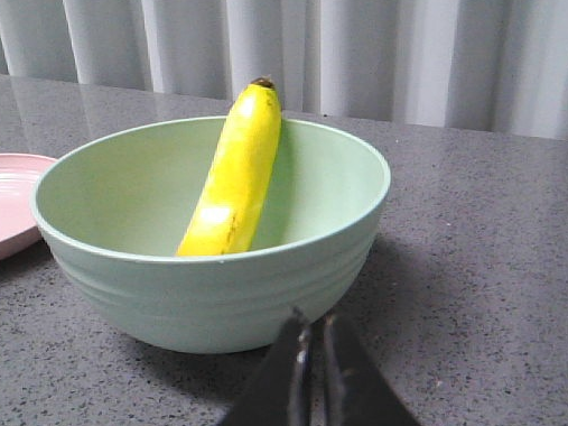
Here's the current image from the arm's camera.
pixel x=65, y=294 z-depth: 37.9 centimetres
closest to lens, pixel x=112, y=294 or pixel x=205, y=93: Pixel x=112, y=294
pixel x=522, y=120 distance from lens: 65.6 centimetres
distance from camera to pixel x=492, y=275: 38.6 centimetres
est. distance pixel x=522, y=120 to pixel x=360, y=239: 47.9 centimetres
